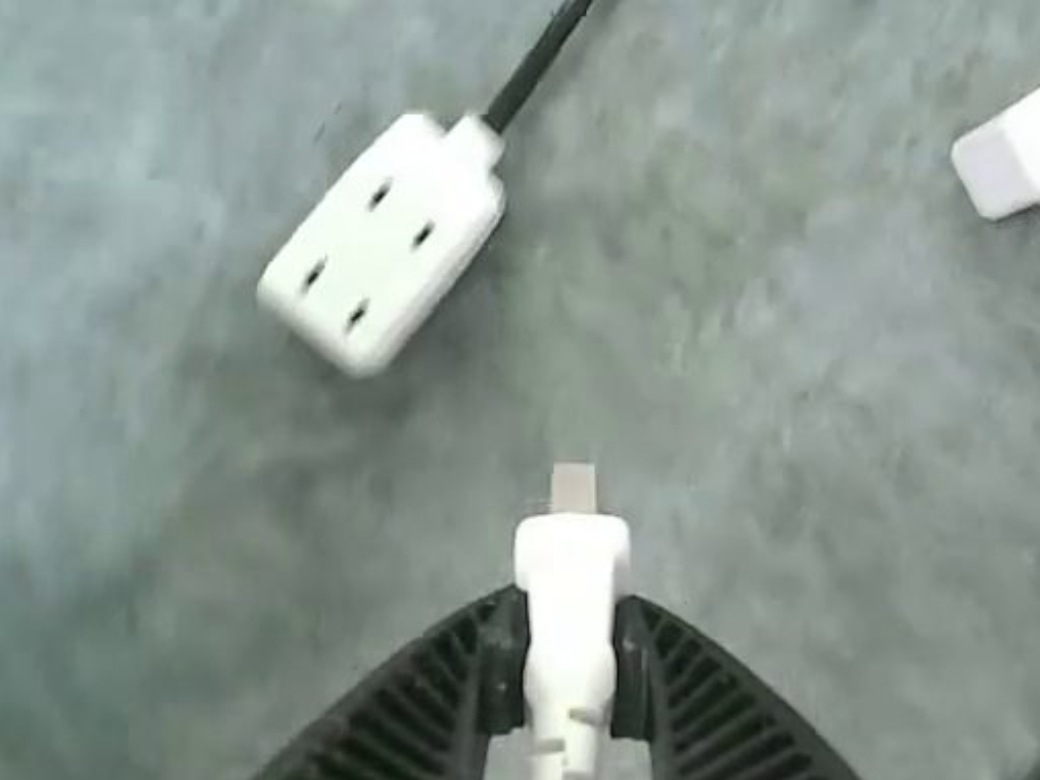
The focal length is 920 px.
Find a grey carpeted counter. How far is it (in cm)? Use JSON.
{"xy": [824, 495], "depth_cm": 22.6}
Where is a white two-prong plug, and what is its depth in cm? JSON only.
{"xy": [571, 554], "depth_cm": 12.8}
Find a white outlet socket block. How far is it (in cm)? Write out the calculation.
Location: (379, 241)
Edge pixels: (307, 339), (482, 126)
Size in pixels = √((482 − 307)² + (339 − 126)²) = 276 px
True size ≈ 5.9 cm
Distance = focal length × true size / size in pixels = 920 × 5.9 / 276 = 19.7 cm
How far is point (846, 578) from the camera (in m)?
0.229
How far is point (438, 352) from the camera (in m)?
0.216
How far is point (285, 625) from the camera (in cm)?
22.0
